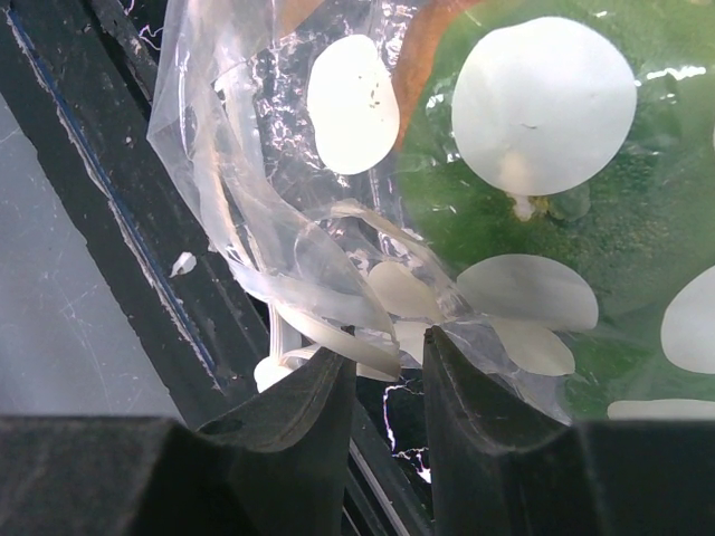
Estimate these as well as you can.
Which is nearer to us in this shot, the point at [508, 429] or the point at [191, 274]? the point at [508, 429]
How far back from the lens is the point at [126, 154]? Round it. 13in
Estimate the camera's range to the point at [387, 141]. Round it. 4in
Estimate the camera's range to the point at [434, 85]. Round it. 3in
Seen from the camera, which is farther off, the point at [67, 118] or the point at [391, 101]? the point at [67, 118]
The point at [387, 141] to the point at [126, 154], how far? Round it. 12in
